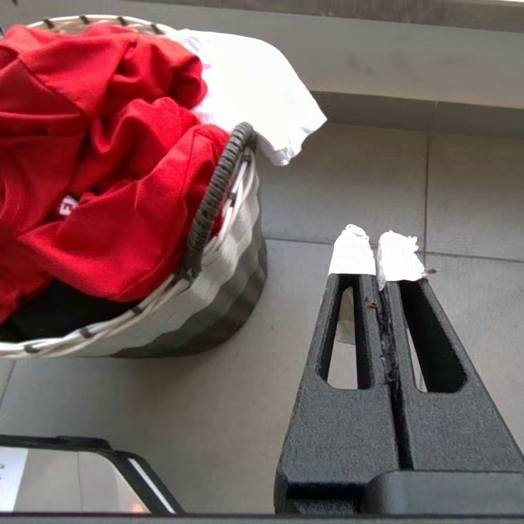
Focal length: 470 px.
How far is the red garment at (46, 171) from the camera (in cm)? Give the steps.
Physical size ≈ 20.9 cm
Opposite edges: (46, 31), (46, 284)
Size in the image = 284 − 31 = 253 px
Distance from the camera = focal length × physical size ÷ size in the image = 470 × 20.9 ÷ 253 = 38.8 cm
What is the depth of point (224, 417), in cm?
68.1
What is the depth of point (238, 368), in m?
0.702
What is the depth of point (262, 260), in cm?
65.6
